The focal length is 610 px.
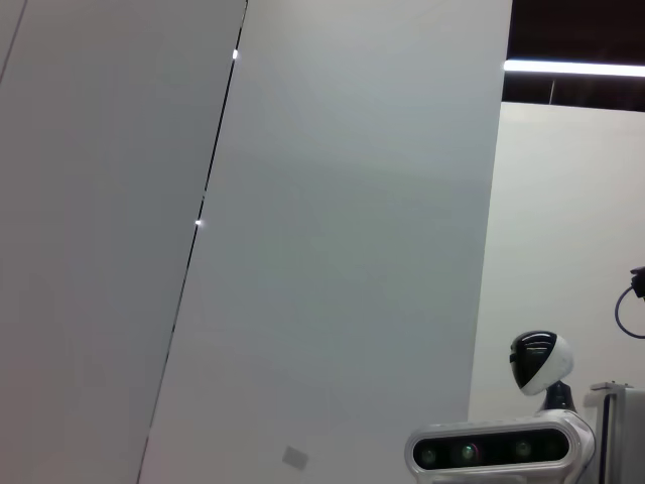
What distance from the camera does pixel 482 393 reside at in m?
2.711

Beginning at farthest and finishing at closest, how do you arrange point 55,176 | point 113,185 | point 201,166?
point 201,166
point 113,185
point 55,176

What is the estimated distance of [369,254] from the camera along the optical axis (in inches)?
32.69

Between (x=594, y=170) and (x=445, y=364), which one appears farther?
(x=594, y=170)

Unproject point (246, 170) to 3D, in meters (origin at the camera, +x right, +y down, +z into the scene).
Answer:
(-0.101, -0.108, 0.891)

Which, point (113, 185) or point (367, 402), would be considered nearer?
point (113, 185)

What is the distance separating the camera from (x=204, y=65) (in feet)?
2.780

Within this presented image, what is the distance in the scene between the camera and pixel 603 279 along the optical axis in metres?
2.854

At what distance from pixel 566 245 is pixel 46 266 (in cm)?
274.2

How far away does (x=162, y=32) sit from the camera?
28.95 inches

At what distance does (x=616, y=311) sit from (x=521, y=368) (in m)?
0.851

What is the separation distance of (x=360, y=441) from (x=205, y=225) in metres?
0.363

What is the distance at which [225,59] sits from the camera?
912mm

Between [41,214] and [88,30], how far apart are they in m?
0.186

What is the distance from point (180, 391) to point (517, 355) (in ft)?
4.827

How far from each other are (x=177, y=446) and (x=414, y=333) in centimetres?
34.0

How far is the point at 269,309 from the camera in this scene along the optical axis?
831 mm

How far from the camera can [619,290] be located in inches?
111.35

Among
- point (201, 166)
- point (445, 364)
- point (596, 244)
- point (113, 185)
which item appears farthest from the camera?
point (596, 244)

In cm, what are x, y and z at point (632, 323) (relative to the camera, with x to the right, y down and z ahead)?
(141.2, 35.0, 276.8)

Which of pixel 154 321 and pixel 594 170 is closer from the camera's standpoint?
pixel 154 321

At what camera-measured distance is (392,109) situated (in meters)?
0.883

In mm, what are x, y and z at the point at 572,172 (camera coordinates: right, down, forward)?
(1253, -351, 3020)
